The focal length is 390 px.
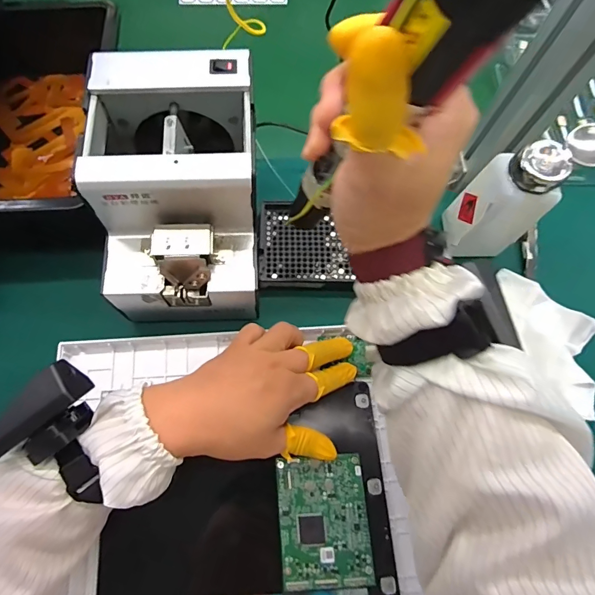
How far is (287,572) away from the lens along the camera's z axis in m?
0.30

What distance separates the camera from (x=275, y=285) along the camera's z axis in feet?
1.30

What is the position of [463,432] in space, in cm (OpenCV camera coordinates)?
(9.2, 7.6, 22.9)

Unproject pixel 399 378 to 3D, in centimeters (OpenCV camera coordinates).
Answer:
(5.9, 4.9, 24.0)

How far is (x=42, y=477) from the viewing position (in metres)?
0.24

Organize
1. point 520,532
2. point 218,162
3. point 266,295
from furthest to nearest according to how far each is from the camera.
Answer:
point 266,295, point 218,162, point 520,532

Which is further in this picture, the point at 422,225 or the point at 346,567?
the point at 346,567

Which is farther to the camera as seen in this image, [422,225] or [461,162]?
[461,162]

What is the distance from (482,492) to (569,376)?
240 millimetres

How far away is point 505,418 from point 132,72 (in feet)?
1.14

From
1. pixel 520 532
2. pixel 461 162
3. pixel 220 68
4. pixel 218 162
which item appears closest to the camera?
pixel 520 532

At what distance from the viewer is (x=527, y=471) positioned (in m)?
0.21

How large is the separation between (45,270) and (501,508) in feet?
1.63

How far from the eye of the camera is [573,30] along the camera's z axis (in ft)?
1.00

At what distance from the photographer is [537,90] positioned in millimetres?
341

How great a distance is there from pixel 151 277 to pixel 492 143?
33.5 cm

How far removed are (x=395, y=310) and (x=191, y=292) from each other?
0.554 feet

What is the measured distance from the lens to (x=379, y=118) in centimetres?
16.6

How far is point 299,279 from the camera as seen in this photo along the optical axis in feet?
1.30

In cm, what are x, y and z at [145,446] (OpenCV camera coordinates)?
(-9.8, 9.6, 24.1)

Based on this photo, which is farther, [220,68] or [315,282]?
[315,282]

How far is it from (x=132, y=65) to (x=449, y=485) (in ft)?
1.19

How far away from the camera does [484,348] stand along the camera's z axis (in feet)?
0.78
